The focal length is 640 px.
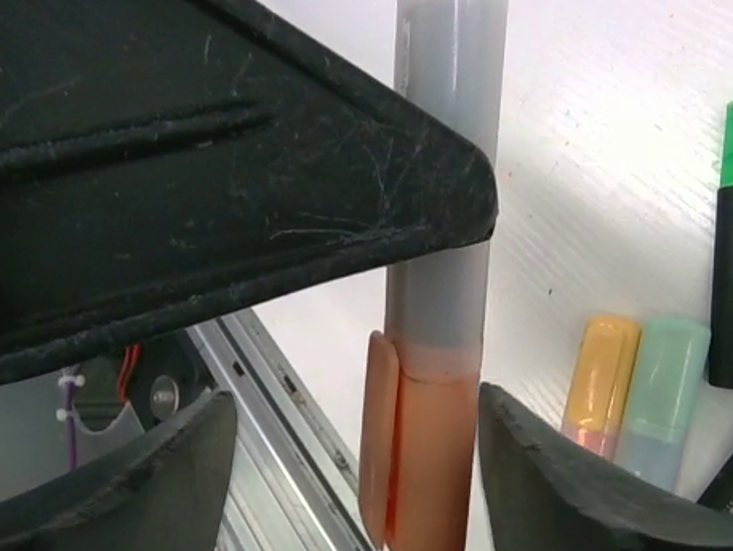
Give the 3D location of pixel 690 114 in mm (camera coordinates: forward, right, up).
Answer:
(248, 127, 63)

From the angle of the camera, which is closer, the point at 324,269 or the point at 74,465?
the point at 324,269

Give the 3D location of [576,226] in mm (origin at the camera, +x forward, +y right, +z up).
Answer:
(270, 90, 21)

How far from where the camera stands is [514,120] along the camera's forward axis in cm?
29.5

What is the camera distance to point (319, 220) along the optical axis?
8.6 centimetres

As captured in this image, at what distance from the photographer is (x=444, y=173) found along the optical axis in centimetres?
8.9

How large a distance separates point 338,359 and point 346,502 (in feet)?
0.247

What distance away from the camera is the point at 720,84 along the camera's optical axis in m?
0.242

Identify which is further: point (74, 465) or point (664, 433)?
point (74, 465)

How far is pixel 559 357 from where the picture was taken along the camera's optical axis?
0.266 meters

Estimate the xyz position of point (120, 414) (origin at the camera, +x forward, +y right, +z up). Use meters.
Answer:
(0.449, -0.176, -0.099)

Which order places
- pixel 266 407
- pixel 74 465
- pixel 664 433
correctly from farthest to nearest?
pixel 74 465 → pixel 266 407 → pixel 664 433

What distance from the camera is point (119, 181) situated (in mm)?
79

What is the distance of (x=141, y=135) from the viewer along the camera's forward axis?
0.254 feet

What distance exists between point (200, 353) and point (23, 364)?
1.126 ft

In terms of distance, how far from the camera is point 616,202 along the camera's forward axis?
0.260 m

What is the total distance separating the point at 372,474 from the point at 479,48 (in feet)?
0.233

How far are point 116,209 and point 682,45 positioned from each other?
0.813 feet

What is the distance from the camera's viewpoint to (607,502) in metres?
0.076

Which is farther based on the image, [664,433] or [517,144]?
[517,144]

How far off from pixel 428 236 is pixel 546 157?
211 mm

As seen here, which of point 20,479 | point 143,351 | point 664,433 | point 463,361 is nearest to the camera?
point 463,361

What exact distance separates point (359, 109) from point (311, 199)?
0.044 ft
